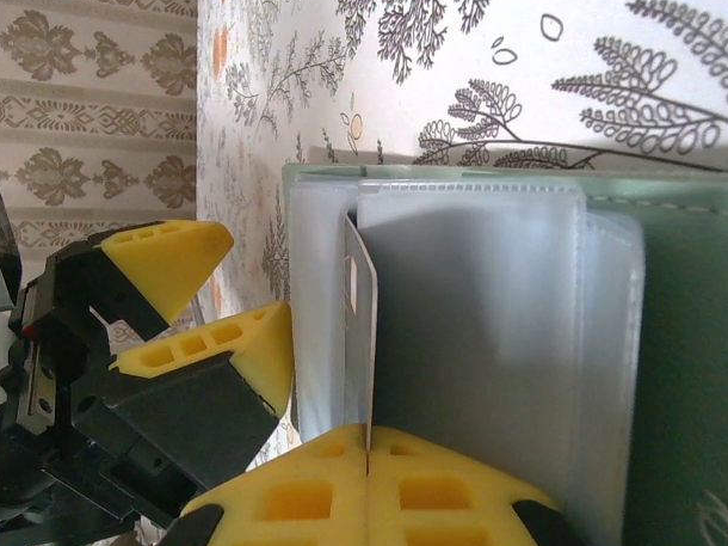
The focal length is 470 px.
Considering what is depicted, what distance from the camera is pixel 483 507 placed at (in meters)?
0.062

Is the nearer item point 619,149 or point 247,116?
point 619,149

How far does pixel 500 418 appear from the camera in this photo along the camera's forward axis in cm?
7.6

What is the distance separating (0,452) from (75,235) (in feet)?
1.589

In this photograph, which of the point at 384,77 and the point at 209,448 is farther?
the point at 209,448

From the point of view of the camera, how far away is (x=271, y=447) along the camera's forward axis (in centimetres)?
24.8

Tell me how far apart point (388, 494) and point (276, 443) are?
189mm

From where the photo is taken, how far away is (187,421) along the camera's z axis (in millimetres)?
147

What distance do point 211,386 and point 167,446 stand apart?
24 mm

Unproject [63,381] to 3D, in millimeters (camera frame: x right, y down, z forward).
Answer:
(-118, 43, 182)

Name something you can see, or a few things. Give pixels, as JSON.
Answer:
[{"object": "card", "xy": [361, 332]}]

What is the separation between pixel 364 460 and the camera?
0.075 m

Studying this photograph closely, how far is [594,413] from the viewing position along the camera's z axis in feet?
0.199

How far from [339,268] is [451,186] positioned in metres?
0.055

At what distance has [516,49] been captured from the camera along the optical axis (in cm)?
7.7

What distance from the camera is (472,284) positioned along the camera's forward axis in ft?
0.255

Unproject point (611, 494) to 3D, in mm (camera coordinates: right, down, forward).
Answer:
(32, 28, 59)

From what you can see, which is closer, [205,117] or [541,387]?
[541,387]
